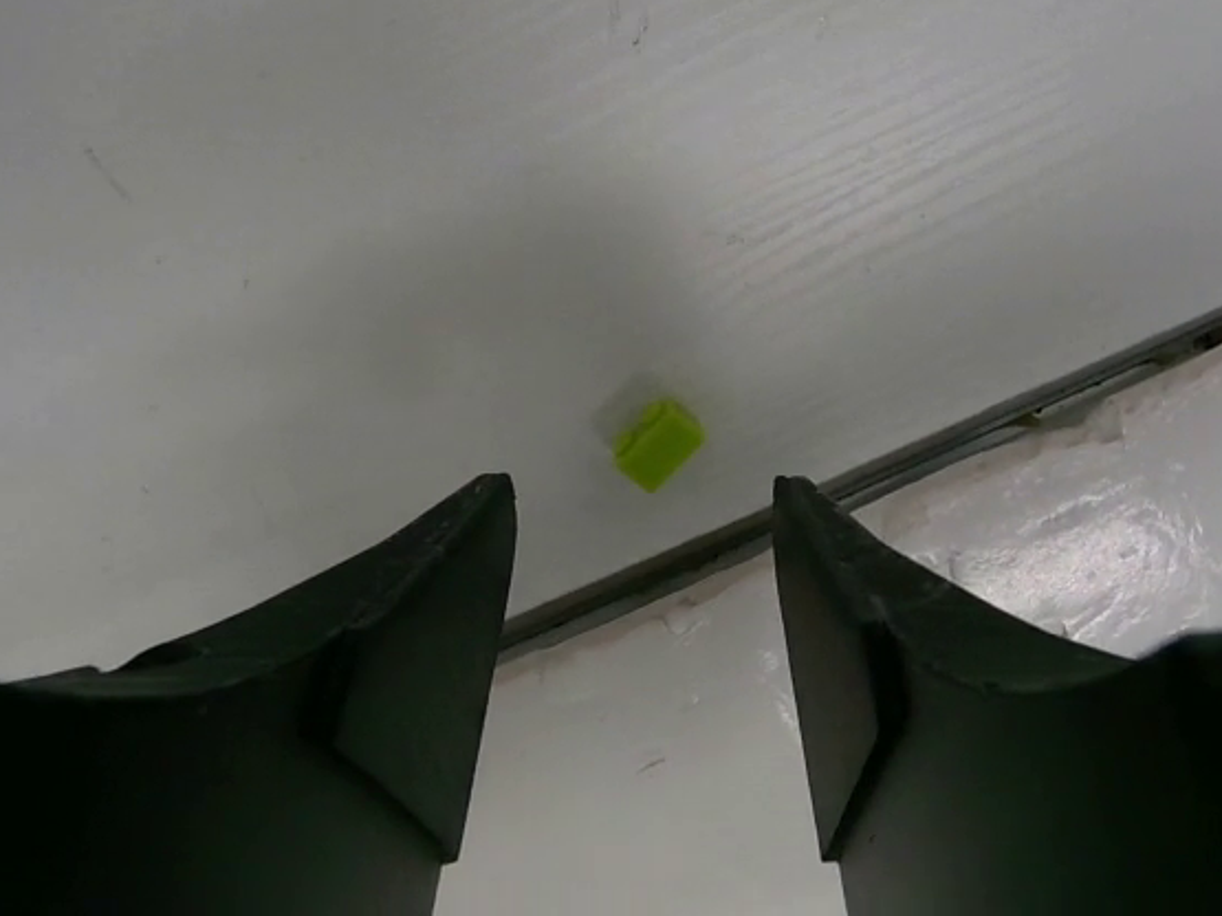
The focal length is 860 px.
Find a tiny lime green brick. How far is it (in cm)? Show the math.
Location: (661, 441)
Endpoints: (626, 474), (688, 412)
Apparent size = √((688 − 626)² + (474 − 412)²) = 88 px
Physical size ≈ 1.7 cm
Depth = focal length × physical size / apparent size = 860 × 1.7 / 88 = 16.6 cm
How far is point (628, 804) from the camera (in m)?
0.204
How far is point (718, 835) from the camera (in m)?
0.212
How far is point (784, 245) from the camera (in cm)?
15.8
